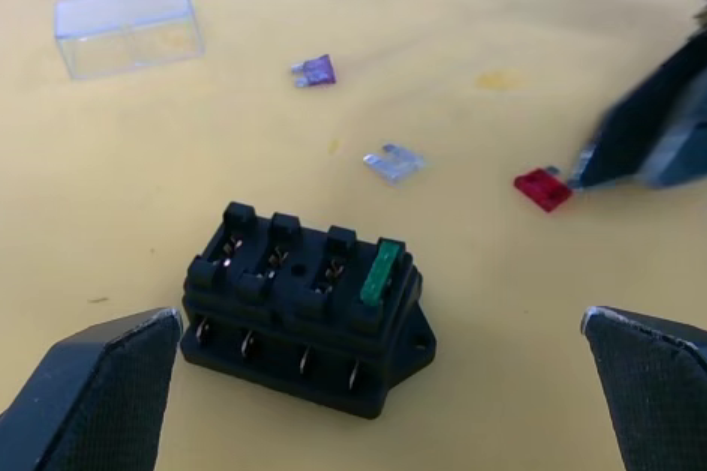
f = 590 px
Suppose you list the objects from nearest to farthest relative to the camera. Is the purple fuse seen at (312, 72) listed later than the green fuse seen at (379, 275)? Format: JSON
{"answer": "yes"}
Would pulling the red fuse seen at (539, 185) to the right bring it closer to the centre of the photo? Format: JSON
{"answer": "no"}
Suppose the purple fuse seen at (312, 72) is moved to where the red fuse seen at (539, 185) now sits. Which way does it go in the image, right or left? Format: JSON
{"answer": "right"}
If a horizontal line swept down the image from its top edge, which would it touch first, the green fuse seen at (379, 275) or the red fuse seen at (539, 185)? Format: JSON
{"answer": "the red fuse"}
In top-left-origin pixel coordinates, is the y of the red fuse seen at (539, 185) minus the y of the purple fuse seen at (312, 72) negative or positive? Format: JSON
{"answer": "positive"}
